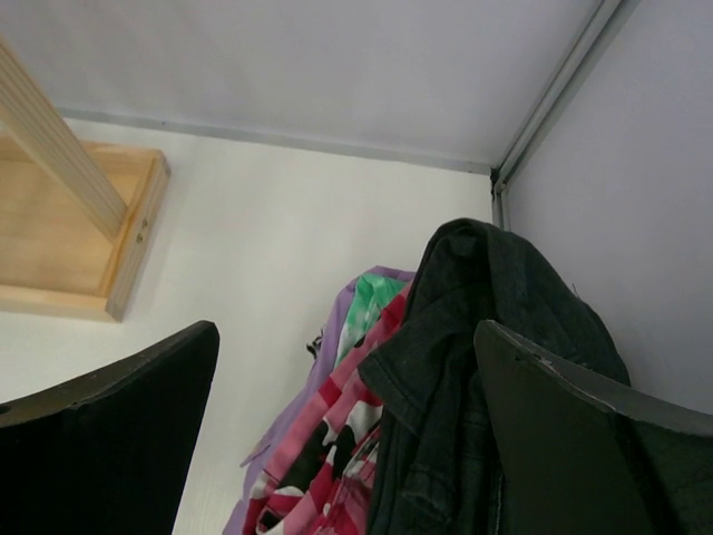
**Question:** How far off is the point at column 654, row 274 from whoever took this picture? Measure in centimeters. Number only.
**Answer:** 38.9

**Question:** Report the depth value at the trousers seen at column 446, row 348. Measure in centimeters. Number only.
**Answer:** 30.1

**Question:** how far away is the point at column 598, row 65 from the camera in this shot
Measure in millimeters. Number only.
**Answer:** 514

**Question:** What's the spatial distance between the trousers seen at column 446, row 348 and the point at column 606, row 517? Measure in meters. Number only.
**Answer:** 0.227

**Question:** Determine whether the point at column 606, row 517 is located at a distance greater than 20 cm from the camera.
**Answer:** No

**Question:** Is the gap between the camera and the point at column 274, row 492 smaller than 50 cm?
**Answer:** Yes

